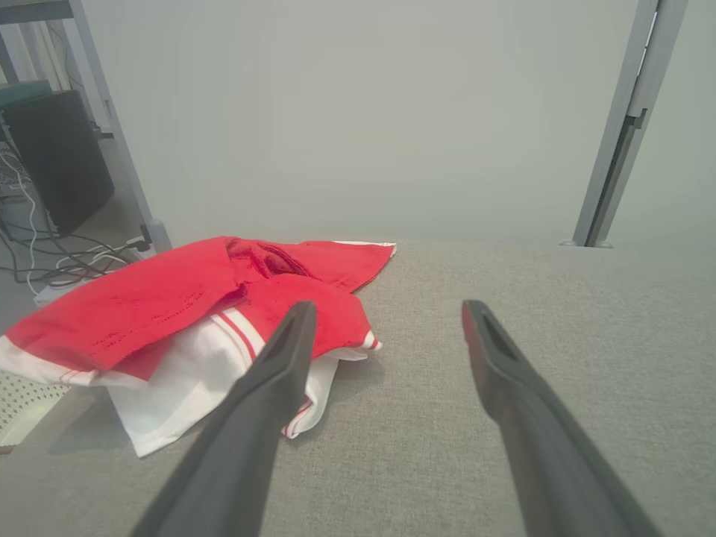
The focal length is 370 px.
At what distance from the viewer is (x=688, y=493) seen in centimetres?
18.5

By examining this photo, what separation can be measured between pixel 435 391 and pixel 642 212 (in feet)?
2.271

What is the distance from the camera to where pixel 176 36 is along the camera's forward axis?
0.698 meters

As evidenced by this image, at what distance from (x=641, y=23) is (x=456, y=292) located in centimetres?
57.0

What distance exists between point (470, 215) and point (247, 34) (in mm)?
531

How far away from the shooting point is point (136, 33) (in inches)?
27.88

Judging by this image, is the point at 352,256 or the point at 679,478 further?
the point at 352,256

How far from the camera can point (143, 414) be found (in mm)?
260

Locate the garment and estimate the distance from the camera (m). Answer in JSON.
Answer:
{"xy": [165, 306], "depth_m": 0.251}

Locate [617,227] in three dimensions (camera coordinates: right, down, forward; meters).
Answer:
(0.537, -0.087, 0.708)

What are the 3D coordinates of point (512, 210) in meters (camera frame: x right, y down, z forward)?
(0.318, -0.120, 0.732)

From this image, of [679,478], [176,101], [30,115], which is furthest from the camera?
[30,115]

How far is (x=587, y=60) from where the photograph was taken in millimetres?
577

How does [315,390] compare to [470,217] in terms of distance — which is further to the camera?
[470,217]

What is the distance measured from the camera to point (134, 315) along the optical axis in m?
0.244

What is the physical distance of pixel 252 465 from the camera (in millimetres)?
66

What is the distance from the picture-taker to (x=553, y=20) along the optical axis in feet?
1.844

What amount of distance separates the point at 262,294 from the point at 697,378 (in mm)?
339
